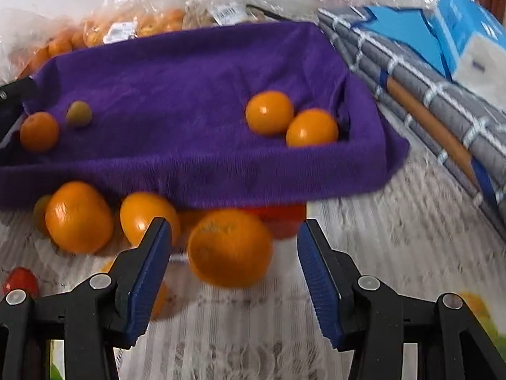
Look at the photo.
If the image were rotated by 180 degrees, would the small brownish-green fruit @ <79, 113> lie to the right or left of the loose orange @ <229, 247>?
Right.
Want the blue tissue pack @ <478, 47> farther from the image centre? Push it from which side, left or right?
Left.
With depth measured from the camera, does `depth(the small red fruit @ <20, 280>) > depth(the small brownish-green fruit @ <79, 113>)` hold?
No.
Which is nearer the right edge of the frame, the blue tissue pack @ <478, 47> or the small brownish-green fruit @ <79, 113>?
The blue tissue pack.
